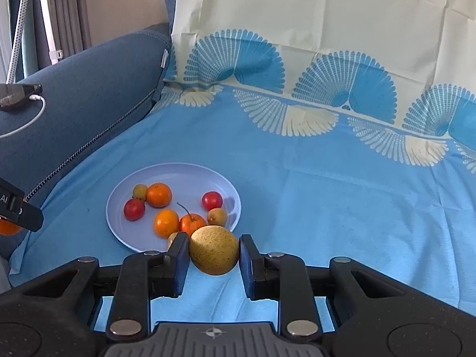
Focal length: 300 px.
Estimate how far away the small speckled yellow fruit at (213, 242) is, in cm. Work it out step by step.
Physical size ~ 2.3 cm
Edge pixels: (213, 225), (213, 275)
Size in the image = 275 - 225 = 50 px
Distance = focal length * physical size / size in the image = 300 * 2.3 / 50 = 13.8 cm
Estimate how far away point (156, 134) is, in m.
0.619
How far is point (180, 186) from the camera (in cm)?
48.3
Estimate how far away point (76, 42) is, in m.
0.998
